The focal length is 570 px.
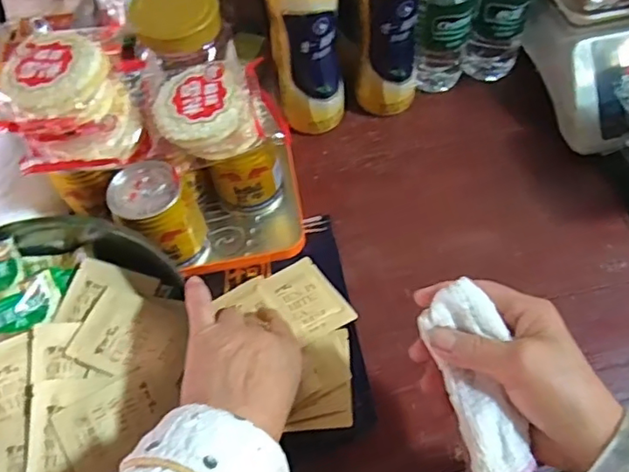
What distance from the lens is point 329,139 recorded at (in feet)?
1.893

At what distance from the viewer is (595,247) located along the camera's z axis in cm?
48.2

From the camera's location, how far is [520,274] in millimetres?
481

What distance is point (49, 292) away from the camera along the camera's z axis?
453 millimetres

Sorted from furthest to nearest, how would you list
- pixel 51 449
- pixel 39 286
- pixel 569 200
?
pixel 569 200 → pixel 39 286 → pixel 51 449

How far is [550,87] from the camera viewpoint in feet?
1.781

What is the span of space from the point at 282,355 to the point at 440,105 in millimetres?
343

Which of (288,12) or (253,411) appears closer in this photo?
(253,411)

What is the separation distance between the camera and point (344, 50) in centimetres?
59.2

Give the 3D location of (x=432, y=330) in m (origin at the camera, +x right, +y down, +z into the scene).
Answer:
(0.069, 0.055, 0.324)

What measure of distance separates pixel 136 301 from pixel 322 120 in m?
0.246

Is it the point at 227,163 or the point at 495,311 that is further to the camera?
the point at 227,163

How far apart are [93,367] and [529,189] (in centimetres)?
40.2

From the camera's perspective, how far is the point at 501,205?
52.2 cm

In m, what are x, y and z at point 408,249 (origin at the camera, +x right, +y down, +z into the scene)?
(0.086, 0.012, 0.507)

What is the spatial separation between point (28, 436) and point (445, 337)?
0.941ft

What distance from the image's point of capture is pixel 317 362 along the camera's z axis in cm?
44.2

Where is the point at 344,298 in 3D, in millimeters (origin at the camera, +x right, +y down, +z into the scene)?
(27, 53, 479)

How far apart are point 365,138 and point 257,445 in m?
0.351

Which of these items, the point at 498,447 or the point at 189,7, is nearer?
the point at 498,447

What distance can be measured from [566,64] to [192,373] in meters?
0.426

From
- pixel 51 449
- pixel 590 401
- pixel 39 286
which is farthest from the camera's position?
pixel 39 286

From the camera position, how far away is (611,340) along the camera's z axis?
1.479 feet
